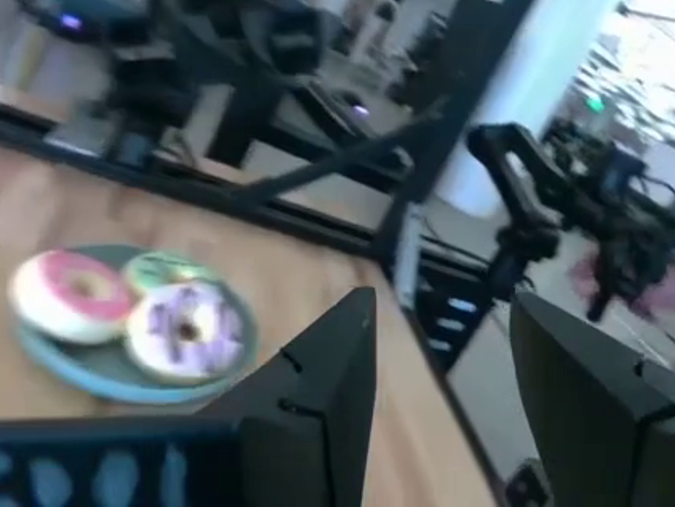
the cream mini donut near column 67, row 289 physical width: 7.5cm.
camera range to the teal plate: 33.9cm.
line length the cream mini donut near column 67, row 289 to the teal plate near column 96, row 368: 5.5cm.
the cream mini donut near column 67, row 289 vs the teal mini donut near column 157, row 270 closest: The cream mini donut.
